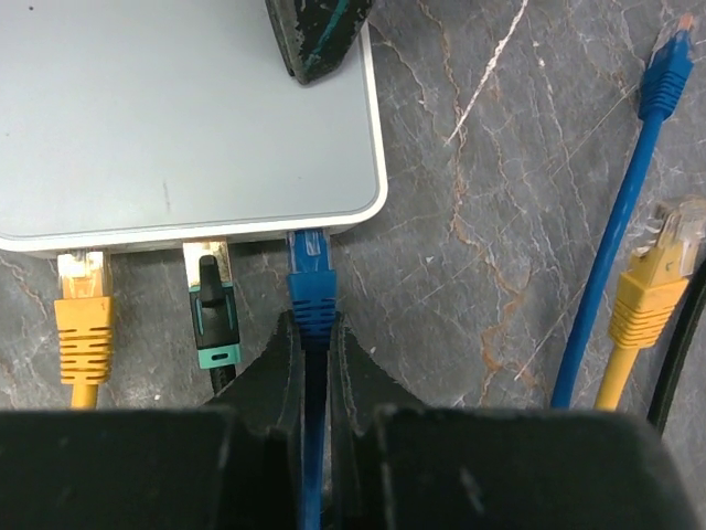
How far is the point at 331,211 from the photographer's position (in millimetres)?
128

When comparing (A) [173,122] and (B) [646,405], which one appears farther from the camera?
(B) [646,405]

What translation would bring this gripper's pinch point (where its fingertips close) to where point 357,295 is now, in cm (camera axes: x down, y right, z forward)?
(-0.8, 1.2, 1.1)

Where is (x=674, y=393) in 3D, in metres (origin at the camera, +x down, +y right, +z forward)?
(0.050, 0.125, 0.193)

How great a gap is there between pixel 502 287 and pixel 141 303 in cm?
12.4

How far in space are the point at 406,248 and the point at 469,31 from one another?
0.08 meters

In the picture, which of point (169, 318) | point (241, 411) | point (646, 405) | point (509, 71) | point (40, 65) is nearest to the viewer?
point (241, 411)

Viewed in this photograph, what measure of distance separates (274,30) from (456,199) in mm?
83

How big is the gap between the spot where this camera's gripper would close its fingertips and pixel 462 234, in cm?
6.1

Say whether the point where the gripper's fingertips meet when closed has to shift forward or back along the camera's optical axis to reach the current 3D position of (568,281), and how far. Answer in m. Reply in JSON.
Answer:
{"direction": "forward", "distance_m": 0.036}

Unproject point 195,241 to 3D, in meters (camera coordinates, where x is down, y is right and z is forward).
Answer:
(-0.006, -0.042, 0.124)

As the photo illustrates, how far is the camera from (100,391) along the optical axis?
0.14m

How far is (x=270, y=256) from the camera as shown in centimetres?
15.1

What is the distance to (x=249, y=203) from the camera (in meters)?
0.12

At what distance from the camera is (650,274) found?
12.5 cm

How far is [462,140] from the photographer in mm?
171

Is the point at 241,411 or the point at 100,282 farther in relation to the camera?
the point at 100,282

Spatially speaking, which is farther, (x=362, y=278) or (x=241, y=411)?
(x=362, y=278)

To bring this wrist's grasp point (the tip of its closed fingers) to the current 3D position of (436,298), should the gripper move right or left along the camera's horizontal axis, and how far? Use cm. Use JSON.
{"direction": "right", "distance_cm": 4.0}

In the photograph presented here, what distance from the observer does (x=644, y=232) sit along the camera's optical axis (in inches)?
7.70

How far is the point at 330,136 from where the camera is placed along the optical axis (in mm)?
128

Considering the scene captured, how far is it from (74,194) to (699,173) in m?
0.23

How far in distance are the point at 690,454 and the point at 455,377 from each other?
11.6cm

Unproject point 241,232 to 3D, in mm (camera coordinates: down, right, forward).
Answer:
(-9, -29, 123)

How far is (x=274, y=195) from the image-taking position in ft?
0.41

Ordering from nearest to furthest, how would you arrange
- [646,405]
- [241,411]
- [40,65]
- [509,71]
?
[241,411] → [40,65] → [509,71] → [646,405]

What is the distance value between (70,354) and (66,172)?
0.152 ft
